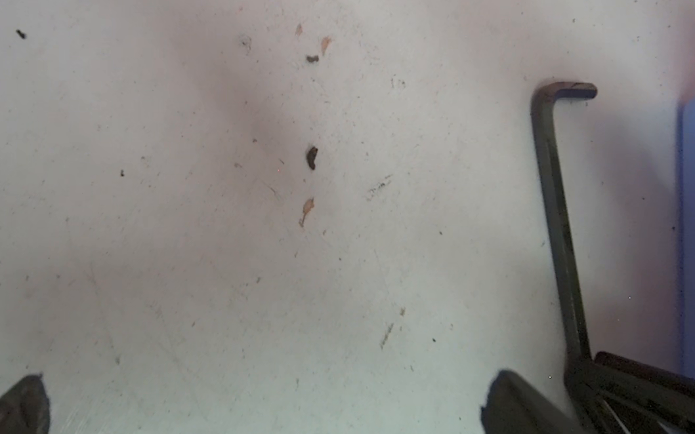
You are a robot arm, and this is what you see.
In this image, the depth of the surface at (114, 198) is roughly 13.0cm.
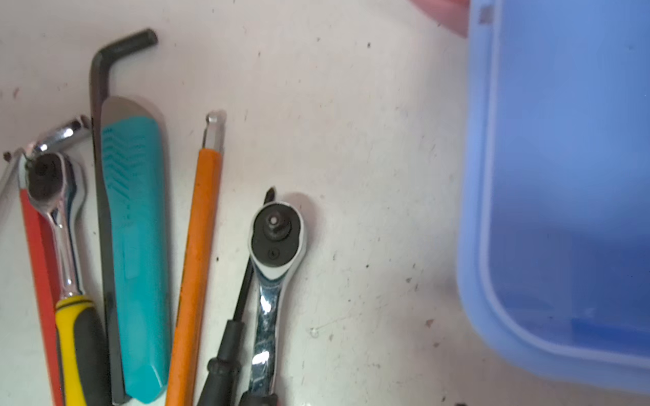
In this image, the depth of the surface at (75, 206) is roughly 21.6cm.
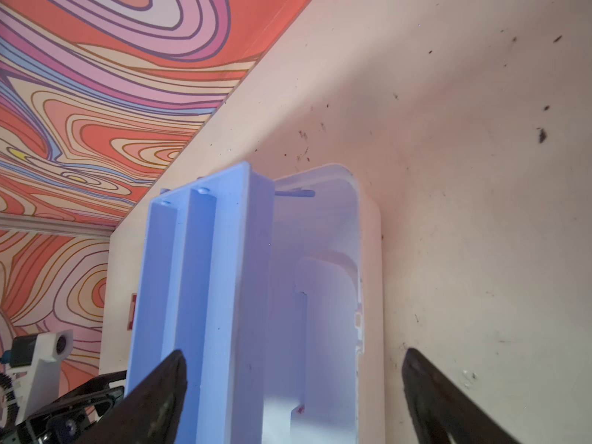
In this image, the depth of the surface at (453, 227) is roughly 16.9cm.
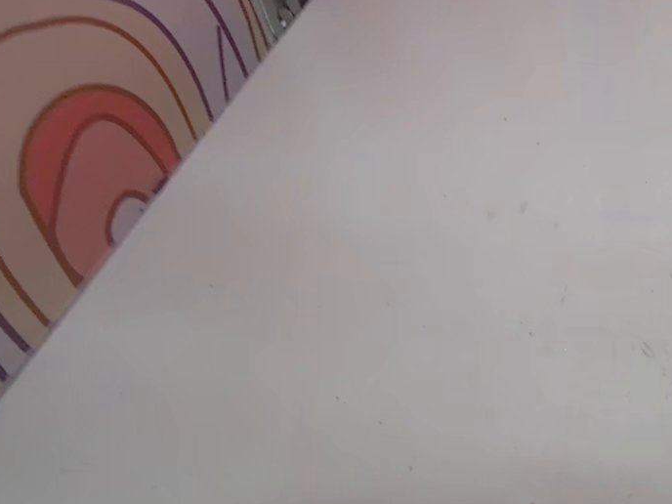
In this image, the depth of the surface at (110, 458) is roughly 24.8cm.
